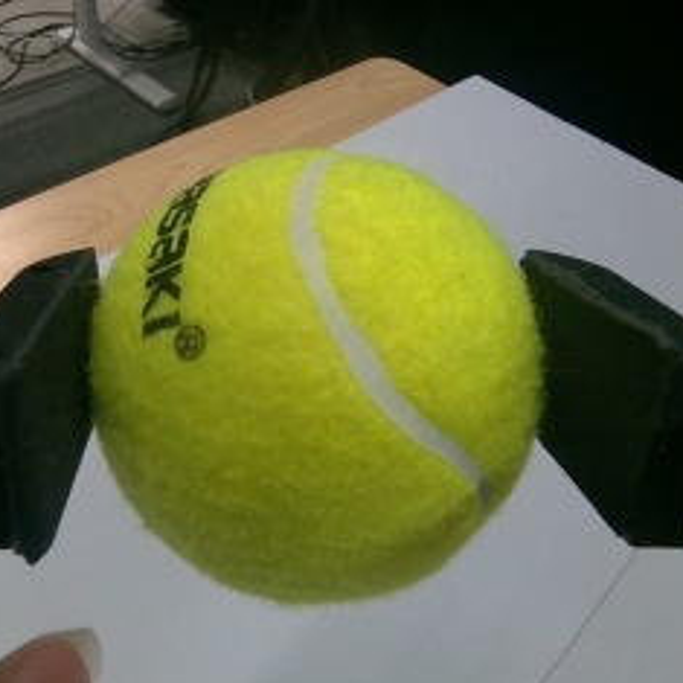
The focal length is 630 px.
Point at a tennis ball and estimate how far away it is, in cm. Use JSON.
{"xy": [315, 341], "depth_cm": 6.3}
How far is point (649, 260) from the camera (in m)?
0.41
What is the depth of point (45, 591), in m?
0.24
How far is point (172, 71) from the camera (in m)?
1.96
